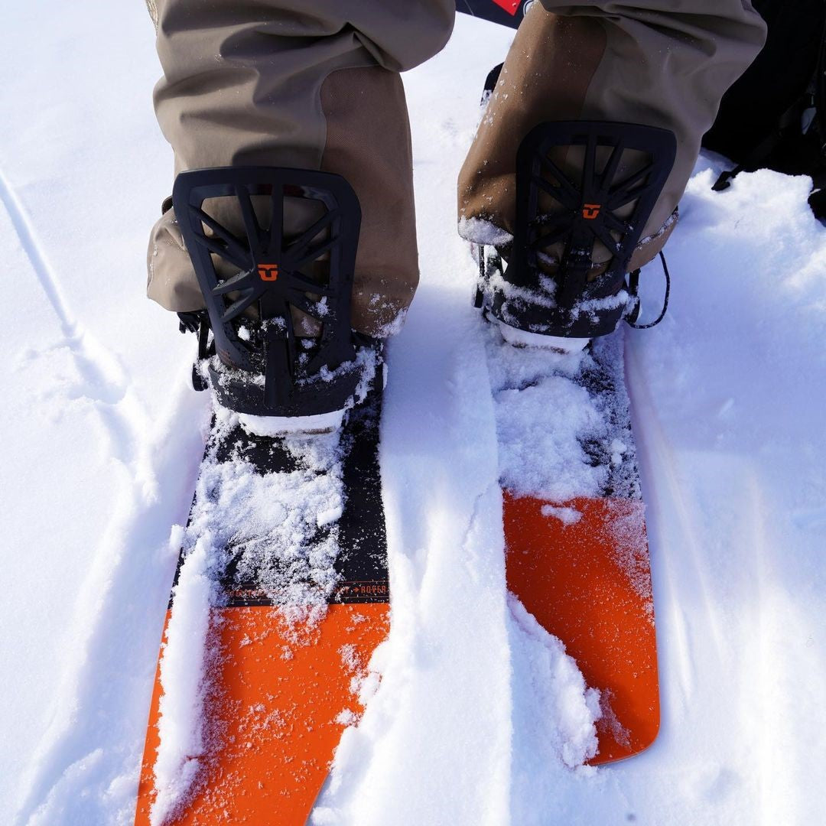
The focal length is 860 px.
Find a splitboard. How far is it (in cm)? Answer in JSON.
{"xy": [595, 563], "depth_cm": 79.4}
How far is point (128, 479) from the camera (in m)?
0.801
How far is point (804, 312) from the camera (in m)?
0.941
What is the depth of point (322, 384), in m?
0.769
